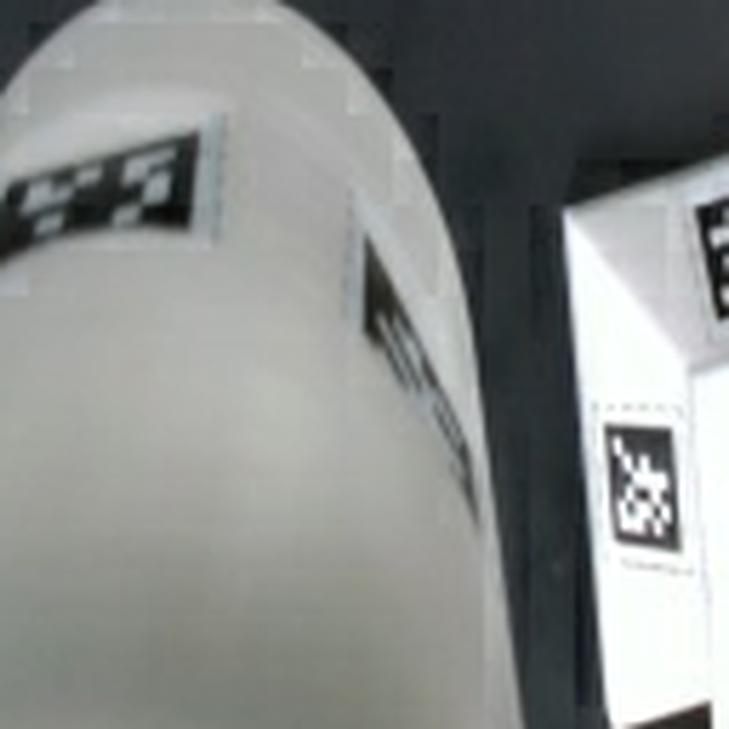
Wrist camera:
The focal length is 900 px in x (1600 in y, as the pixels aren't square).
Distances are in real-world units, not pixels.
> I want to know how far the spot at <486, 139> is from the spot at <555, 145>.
0.7 inches
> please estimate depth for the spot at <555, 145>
9.6 inches
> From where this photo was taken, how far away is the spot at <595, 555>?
9.9 inches
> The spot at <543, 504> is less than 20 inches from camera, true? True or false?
True
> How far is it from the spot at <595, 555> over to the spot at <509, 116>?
2.9 inches
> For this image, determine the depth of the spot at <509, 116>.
9.6 inches
